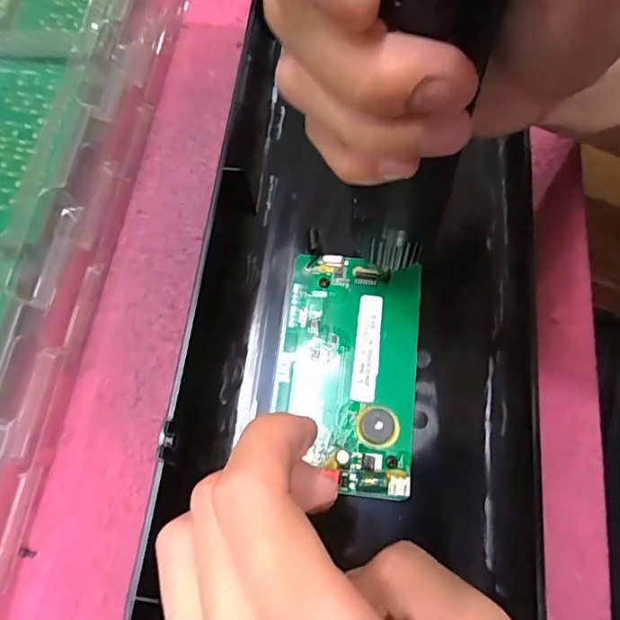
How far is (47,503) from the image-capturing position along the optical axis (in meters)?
0.237

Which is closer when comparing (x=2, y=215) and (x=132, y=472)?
(x=132, y=472)

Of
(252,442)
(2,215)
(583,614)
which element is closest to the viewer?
(252,442)

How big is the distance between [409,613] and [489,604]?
21 mm

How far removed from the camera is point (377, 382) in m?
0.238

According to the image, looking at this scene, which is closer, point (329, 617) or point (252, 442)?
point (329, 617)

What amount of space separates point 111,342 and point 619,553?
347 millimetres

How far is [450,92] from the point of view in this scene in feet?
0.389

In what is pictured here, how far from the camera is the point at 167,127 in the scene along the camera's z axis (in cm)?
30.7

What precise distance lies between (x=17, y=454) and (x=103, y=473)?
1.42 inches

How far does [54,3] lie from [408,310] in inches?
10.67

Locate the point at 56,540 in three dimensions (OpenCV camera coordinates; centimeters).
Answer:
(-10.8, 9.8, 23.1)

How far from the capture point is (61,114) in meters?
0.282

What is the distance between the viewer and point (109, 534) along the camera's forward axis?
229 mm

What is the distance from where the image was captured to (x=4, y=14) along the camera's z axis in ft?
1.031

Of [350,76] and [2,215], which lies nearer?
[350,76]

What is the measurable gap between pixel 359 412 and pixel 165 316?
10.6 cm

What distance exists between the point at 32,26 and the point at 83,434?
23.3cm

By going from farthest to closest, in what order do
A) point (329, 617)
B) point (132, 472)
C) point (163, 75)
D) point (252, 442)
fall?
point (163, 75), point (132, 472), point (252, 442), point (329, 617)

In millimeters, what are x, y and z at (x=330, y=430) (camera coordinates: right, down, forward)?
(9, 51, 229)

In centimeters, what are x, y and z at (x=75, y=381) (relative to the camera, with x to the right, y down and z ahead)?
(-11.1, 3.4, 25.6)

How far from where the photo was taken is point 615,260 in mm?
664

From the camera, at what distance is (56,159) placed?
274mm
